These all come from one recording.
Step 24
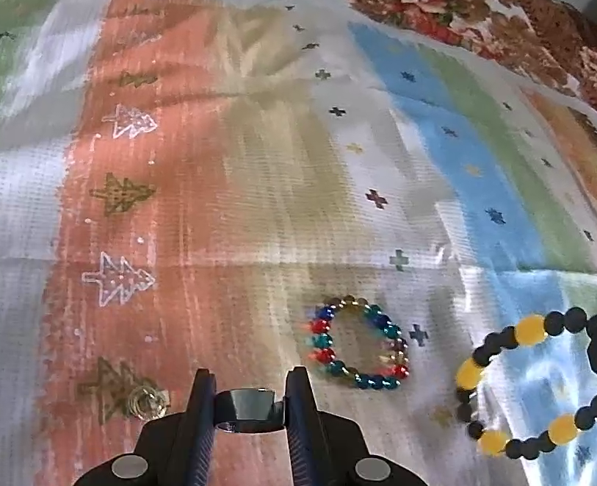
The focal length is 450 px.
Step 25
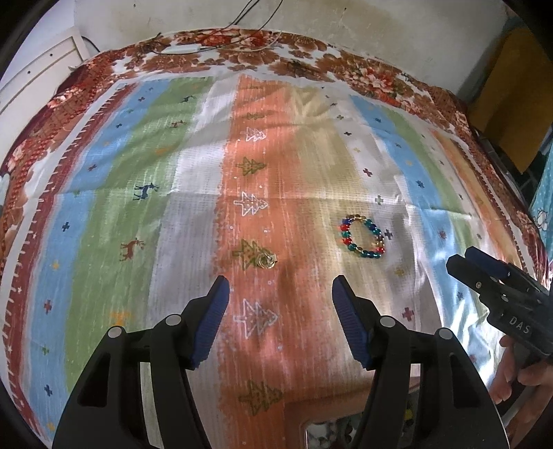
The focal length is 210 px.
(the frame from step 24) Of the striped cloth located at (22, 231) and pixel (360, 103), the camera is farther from pixel (360, 103).
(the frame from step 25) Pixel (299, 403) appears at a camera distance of 15.3 cm.
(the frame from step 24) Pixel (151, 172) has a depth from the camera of 30.2 cm.
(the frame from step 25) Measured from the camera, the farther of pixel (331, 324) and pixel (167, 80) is pixel (167, 80).
